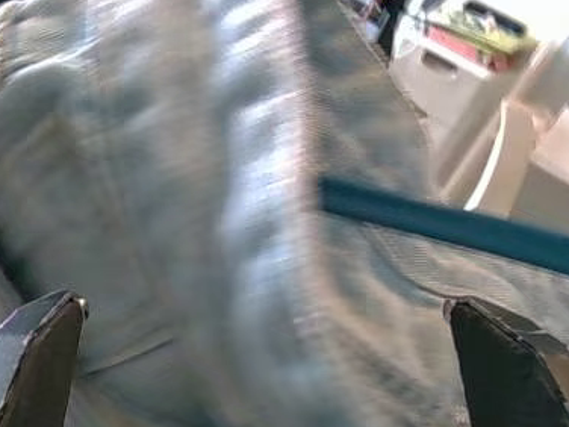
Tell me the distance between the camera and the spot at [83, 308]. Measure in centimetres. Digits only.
10.7
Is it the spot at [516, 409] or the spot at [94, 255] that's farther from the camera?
spot at [94, 255]
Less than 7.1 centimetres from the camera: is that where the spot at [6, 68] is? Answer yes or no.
No.
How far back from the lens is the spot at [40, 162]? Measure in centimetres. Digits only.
14.1
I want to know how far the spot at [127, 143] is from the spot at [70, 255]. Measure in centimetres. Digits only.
3.3
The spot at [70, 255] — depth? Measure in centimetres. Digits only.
14.5
